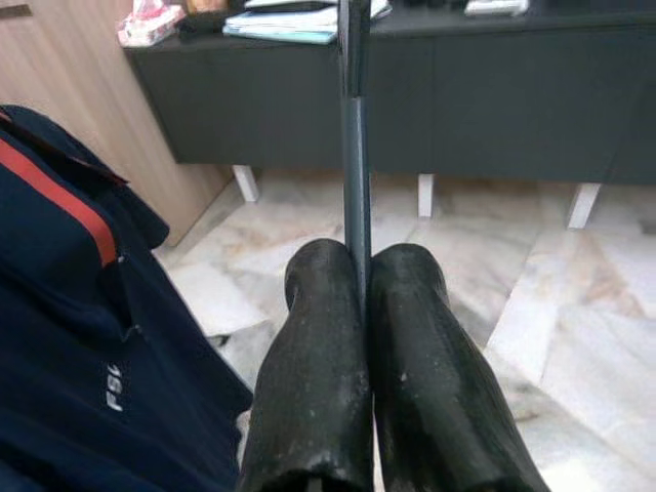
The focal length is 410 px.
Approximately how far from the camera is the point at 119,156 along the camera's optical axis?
1047 millimetres

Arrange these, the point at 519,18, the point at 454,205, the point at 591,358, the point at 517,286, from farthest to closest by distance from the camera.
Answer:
the point at 454,205, the point at 517,286, the point at 591,358, the point at 519,18

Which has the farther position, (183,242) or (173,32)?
(183,242)

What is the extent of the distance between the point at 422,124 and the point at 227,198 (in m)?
0.73

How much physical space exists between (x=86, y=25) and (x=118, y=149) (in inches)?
11.07

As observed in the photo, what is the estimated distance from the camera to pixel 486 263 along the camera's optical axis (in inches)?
39.80

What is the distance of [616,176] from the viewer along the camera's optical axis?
83.8cm

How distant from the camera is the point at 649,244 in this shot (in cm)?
97.2

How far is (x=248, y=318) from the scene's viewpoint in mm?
1008

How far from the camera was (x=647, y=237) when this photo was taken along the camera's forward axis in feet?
3.23

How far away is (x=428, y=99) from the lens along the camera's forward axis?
0.84 m

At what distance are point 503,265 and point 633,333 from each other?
0.949ft

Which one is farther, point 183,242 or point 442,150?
point 183,242

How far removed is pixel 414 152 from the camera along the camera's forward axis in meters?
0.94

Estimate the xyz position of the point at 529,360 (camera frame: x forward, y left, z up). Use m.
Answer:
(0.826, -0.409, -0.218)

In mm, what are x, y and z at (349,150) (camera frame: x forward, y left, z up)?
(94, -5, 23)

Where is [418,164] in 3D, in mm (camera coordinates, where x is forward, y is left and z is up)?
(961, -214, 206)

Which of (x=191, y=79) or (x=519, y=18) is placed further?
(x=191, y=79)

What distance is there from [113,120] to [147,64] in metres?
0.16

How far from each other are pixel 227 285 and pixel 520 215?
80.9 cm

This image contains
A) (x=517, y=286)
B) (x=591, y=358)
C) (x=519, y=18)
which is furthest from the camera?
(x=517, y=286)

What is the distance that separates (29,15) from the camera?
2.675 ft

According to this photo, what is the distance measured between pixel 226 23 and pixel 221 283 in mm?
631
